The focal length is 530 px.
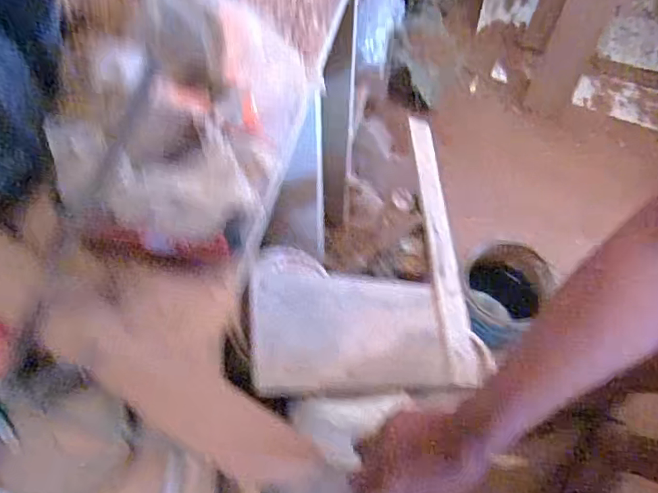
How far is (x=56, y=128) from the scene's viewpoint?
0.35 meters

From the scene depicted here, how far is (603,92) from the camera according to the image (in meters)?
1.56

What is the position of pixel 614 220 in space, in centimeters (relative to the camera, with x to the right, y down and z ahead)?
(85.3, -7.8, 157.7)

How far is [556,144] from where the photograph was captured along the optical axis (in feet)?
5.17

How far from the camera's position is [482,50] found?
65.78 inches

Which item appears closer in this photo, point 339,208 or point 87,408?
point 87,408

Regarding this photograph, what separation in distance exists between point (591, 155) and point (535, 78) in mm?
321

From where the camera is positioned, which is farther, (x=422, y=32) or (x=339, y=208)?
(x=422, y=32)

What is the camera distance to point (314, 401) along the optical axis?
2.466ft

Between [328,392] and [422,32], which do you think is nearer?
[328,392]

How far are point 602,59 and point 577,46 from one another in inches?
3.67

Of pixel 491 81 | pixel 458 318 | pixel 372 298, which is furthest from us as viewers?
pixel 491 81

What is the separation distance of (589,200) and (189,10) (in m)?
1.47

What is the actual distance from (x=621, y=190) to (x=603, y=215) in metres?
0.09

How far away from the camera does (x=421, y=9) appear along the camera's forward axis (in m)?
1.59

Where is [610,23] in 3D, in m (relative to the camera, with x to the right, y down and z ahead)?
(0.853, -0.676, 1.596)

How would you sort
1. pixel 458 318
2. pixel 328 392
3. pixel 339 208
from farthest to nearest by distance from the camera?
pixel 339 208, pixel 458 318, pixel 328 392

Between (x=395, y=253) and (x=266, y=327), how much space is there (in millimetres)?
348

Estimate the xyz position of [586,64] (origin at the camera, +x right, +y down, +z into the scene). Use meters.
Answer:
(0.815, -0.576, 1.670)

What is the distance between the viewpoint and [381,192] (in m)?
1.28

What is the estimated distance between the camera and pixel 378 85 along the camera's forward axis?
132.2 cm

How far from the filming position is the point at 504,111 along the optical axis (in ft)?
5.20

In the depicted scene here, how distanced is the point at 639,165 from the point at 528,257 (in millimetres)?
736
